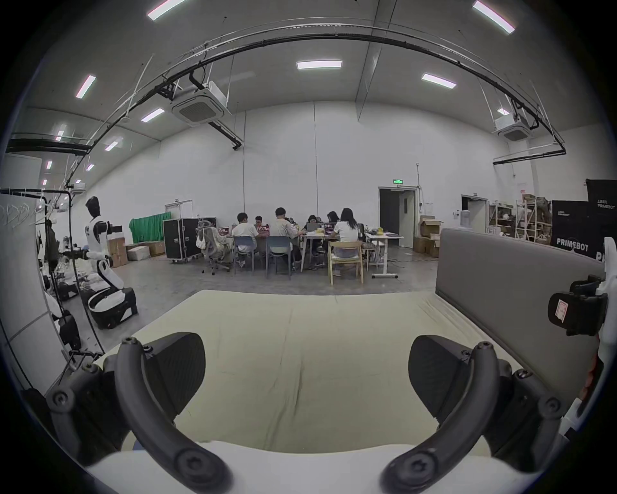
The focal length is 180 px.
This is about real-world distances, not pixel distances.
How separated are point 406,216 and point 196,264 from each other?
724.3cm

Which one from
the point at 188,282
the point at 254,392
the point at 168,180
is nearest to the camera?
the point at 254,392

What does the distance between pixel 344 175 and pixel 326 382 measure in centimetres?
602.8

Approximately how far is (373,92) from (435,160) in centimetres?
340.3

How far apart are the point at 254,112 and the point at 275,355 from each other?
761.7 cm

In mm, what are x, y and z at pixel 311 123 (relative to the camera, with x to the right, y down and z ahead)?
(111, -4372, 5484)

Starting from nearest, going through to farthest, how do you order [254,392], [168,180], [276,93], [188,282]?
[254,392], [188,282], [276,93], [168,180]

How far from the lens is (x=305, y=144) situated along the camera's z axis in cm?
562.3

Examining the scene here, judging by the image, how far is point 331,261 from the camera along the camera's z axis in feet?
9.864

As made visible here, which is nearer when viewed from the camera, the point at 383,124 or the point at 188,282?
the point at 188,282

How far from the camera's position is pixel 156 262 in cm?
463.0

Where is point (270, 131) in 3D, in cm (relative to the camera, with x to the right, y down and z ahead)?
(-135.7, -415.4, 560.4)

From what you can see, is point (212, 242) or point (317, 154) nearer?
point (212, 242)

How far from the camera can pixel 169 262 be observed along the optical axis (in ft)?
14.970

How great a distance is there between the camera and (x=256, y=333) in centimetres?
86.0

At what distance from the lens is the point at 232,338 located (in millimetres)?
810

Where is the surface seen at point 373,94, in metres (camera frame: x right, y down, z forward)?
(2.255, -5.367, 4.642)

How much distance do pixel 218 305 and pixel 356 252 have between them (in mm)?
2319

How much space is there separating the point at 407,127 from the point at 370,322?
24.095ft

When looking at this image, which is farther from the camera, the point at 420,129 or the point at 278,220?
the point at 420,129

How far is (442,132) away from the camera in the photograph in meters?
5.059

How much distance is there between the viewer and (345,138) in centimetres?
550.2

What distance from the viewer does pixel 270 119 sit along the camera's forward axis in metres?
5.526
